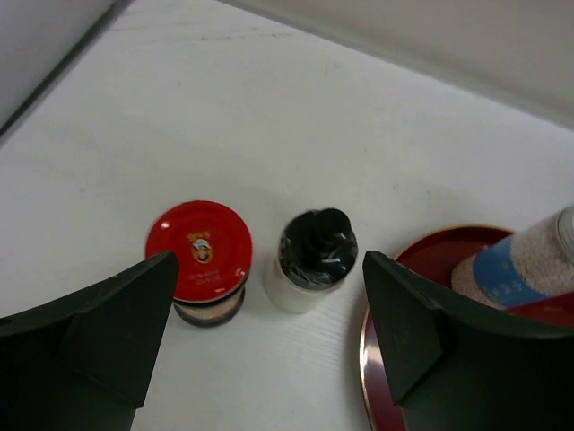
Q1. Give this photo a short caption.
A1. Gripper above jars on a white table

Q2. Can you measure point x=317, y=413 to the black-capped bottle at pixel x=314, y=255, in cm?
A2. Approximately 16.0 cm.

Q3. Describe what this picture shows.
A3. Two dark gripper fingers reach over a white surface holding a jar with a red lid, a small container with a black top, and a round red tray or plate with another container at the right.

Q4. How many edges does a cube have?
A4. 12 edges

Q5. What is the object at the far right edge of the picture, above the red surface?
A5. It is a container with a blue and white label, lying on or over a round red tray or plate.

